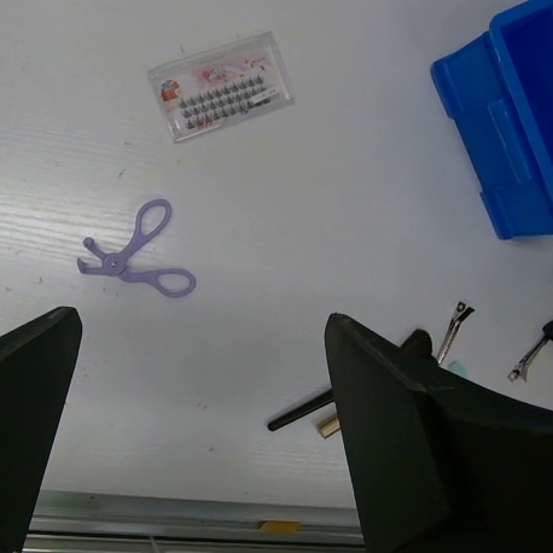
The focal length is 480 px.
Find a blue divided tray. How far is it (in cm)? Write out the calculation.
Pixel: (501, 99)
Opposite edges: (518, 6), (518, 234)
Size in pixels = 234 - 6 = 228 px
Actual size ≈ 19.6 cm
Depth = focal length × actual size / size in pixels = 480 × 19.6 / 228 = 41.3 cm
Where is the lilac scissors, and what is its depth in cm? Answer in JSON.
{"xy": [112, 262], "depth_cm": 39.7}
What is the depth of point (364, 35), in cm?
44.2
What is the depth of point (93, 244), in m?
0.39
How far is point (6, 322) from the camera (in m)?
0.38
